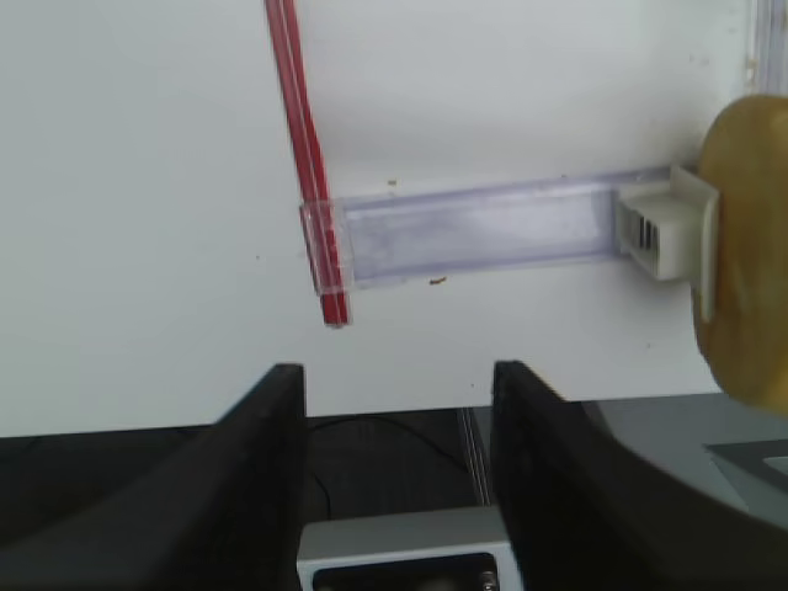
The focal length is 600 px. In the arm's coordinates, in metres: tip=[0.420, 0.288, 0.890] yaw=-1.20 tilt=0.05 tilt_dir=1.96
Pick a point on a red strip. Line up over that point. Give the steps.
Red strip: at (283, 24)
Spot straight below the gripper: (411, 219)
Error right in the picture ≈ -0.046 m
Error up in the picture ≈ 0.072 m
Picture right, in the arm's axes = (cos(yaw), sin(yaw)) = (cos(-1.20), sin(-1.20)) = (0.362, -0.932)
Picture up, in the arm's axes = (-sin(yaw), cos(yaw)) = (0.932, 0.362)
Move = error right × picture right + error up × picture up = -0.046 × (0.362, -0.932) + 0.072 × (0.932, 0.362) = (0.050, 0.069) m
Goal = tip + move = (0.420, 0.288) + (0.050, 0.069) = (0.470, 0.357) m
Length of the move = √(0.050² + 0.069²) = 0.085 m
Lined up before moving (within 0.02 m)? 0.085 ≥ 0.02, so no
